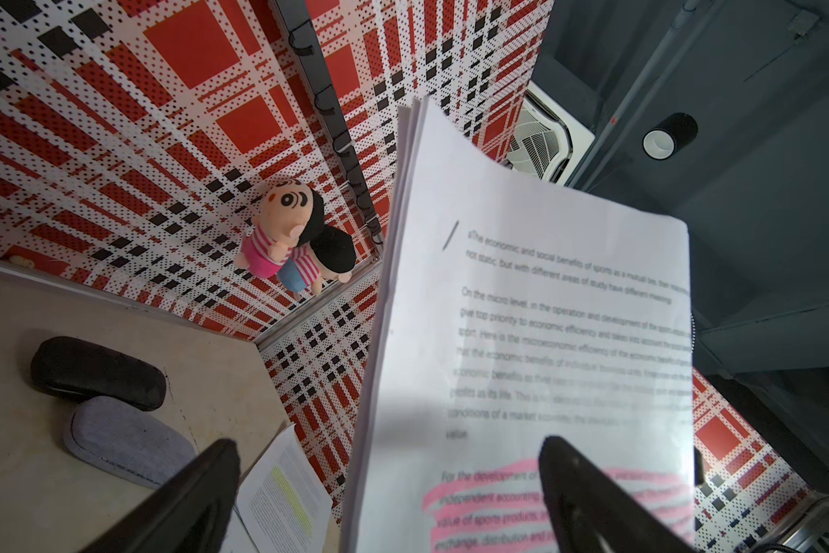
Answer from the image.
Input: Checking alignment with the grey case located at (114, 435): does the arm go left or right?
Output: Left
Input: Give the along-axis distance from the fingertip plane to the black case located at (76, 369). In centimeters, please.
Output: Roughly 20.9 cm
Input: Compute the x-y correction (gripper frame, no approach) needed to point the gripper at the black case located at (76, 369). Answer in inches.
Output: 13.8 in to the left, 6.3 in down
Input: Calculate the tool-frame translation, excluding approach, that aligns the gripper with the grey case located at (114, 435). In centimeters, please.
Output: 30.1 cm to the left, 21.4 cm down
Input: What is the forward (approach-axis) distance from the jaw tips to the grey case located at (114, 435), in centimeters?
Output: Roughly 17.2 cm
